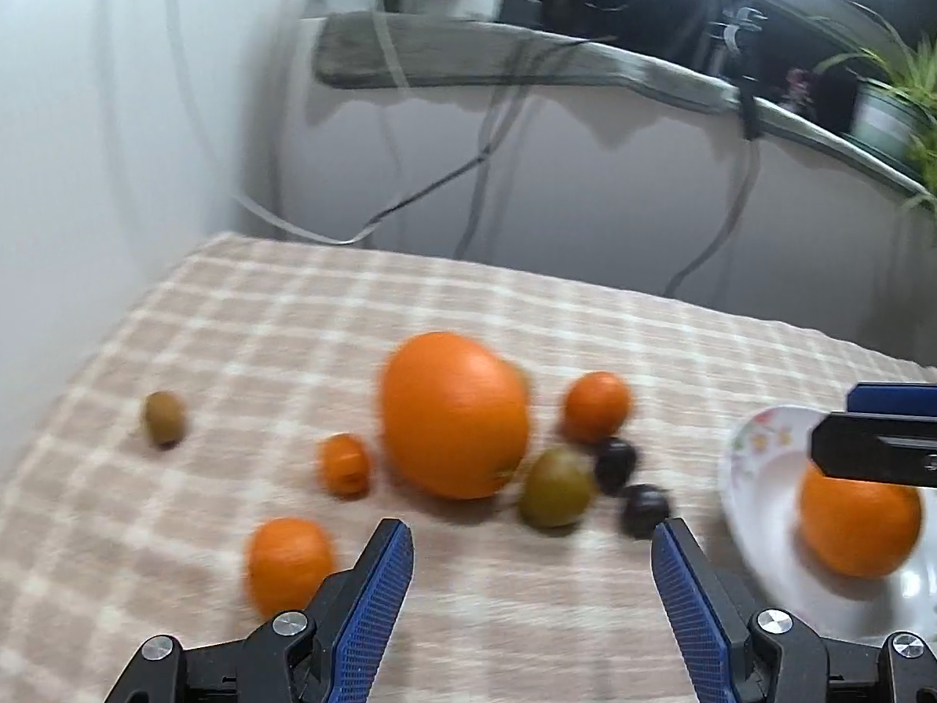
I need the width of the big orange at 453,403.

The physical width of the big orange at 453,403 comes out to 60 mm.

